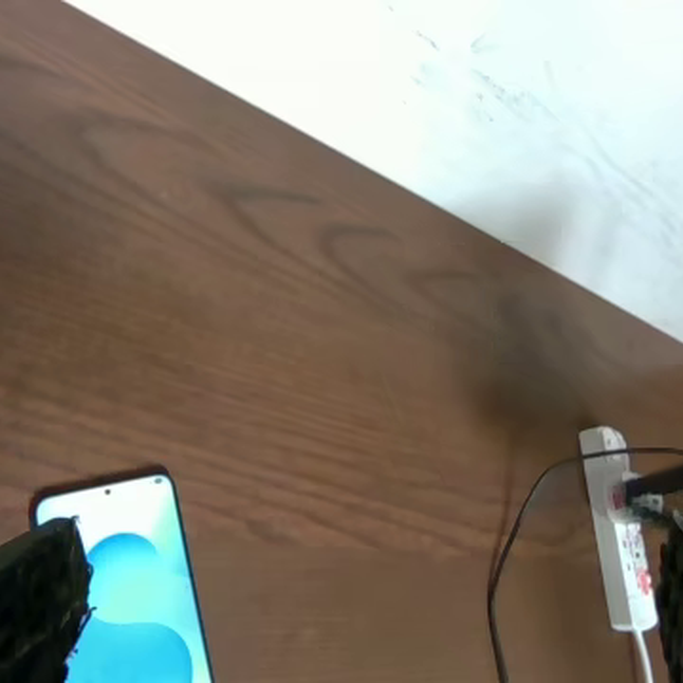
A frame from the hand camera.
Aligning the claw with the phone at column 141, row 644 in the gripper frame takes 12.5 cm left and 20.5 cm down.
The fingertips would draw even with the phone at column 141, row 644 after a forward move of 14.3 cm.
